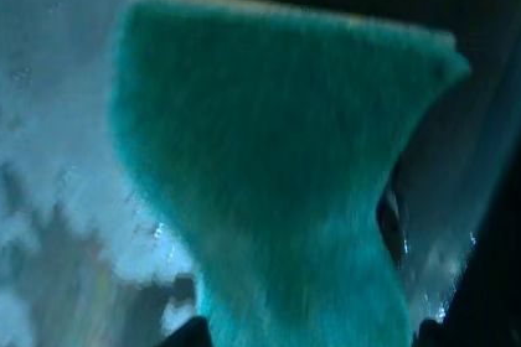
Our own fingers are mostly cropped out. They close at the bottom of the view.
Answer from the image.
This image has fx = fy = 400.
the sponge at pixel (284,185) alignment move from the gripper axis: 0.005 m to the left / 0.035 m up
